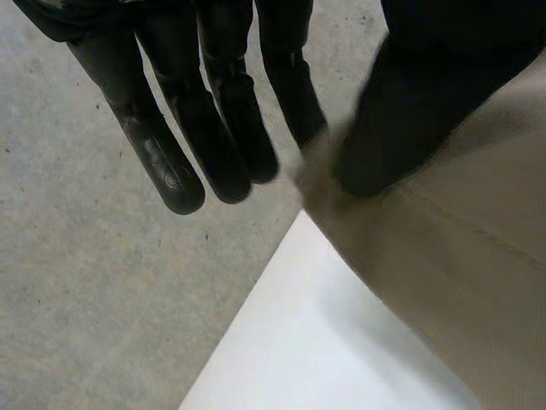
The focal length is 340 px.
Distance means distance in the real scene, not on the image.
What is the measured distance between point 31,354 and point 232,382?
28.8 centimetres

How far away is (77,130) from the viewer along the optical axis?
0.443m

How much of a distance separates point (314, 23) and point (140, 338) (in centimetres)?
53.4

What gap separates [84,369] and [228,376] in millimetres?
223

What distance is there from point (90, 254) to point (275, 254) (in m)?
0.258

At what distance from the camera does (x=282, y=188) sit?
512mm

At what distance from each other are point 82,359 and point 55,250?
6.10 inches

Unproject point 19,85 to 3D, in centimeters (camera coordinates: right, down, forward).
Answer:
(-32.6, -15.6, 42.5)

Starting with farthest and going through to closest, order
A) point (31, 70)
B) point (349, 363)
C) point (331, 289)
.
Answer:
1. point (31, 70)
2. point (331, 289)
3. point (349, 363)

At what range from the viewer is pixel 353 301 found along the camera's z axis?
0.845 ft

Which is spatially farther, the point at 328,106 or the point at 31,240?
the point at 328,106

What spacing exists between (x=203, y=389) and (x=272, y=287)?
16.3 centimetres

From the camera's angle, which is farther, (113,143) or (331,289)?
(113,143)

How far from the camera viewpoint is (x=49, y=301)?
1.463 ft

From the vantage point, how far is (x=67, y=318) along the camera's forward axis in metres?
0.452

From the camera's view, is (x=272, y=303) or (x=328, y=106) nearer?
(x=272, y=303)

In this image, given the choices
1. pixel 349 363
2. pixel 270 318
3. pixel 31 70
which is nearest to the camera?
pixel 349 363

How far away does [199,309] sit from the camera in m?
0.492

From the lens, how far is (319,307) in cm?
29.7

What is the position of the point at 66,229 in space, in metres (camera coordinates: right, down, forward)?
(-0.279, 0.029, 0.446)

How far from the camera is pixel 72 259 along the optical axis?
45.0 centimetres

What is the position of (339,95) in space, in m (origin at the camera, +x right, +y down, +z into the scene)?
(0.103, -0.177, 0.526)

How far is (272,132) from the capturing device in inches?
19.92
